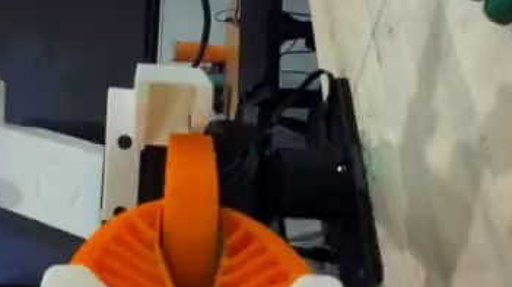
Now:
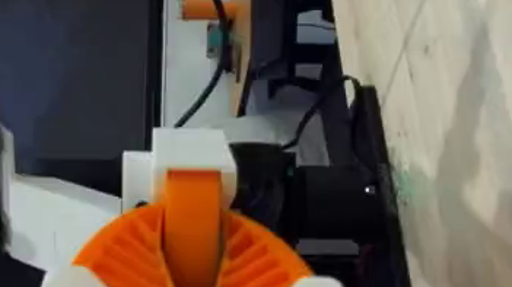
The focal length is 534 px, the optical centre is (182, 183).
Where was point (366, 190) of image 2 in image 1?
[339, 169]
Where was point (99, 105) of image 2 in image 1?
hidden
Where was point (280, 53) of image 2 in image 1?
[265, 74]
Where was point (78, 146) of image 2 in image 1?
hidden
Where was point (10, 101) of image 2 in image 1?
hidden
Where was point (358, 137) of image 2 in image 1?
[332, 126]
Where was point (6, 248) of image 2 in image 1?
out of view
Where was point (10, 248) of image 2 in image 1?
out of view
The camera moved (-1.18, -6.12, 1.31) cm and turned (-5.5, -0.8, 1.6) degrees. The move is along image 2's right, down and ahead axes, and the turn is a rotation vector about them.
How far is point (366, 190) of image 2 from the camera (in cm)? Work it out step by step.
Match in image 1: (339, 169)
Lens distortion: small
Without the rotation = (339, 169) rotated by (5.5, 0.8, -1.6) degrees = (347, 113)
Shift in y = 113 − 190 = -77 px
Pixels from centre = 113 − 183 = -70 px
Depth = (focal length × move down − pixels from centre × move ahead) ÷ shift = (534 × (-6.12) − (-70) × 1.31) ÷ (-77) = (-3268.08 − (-91.7)) ÷ (-77) = -3176.38 ÷ (-77) = 41.3 cm
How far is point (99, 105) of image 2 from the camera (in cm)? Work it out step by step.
Match in image 1: hidden, so can't triangulate
Depth by eye ≈ 225.3 cm
